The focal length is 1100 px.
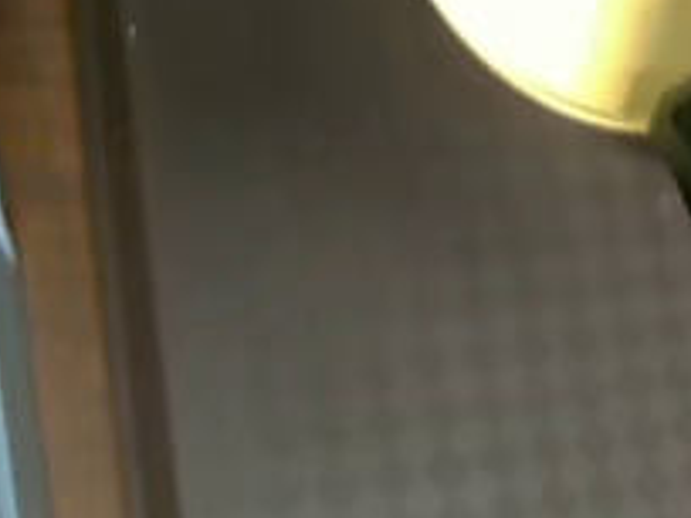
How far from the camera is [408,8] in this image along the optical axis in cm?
38.9

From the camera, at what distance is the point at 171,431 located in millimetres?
346

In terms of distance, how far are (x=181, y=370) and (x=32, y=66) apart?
0.10m

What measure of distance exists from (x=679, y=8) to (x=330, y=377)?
0.19m

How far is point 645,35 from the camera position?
1.310 feet

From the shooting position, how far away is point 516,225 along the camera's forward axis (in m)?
0.38

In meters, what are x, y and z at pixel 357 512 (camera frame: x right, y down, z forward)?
(0.005, 0.080, 0.348)

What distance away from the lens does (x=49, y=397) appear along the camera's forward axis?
13.50 inches

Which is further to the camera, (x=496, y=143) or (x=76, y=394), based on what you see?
(x=496, y=143)

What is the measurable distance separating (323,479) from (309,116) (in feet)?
0.39

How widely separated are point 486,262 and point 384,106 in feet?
0.21

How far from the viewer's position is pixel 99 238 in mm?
355

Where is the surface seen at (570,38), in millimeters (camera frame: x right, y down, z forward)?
(82, -80, 394)

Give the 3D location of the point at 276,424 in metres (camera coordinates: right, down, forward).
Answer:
(-0.020, 0.052, 0.351)

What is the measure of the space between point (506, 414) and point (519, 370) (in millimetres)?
16

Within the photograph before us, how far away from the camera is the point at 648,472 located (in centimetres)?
36.5

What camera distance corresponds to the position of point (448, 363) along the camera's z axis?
363mm

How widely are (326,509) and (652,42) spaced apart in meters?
0.20

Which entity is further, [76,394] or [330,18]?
[330,18]

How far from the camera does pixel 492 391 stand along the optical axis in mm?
364
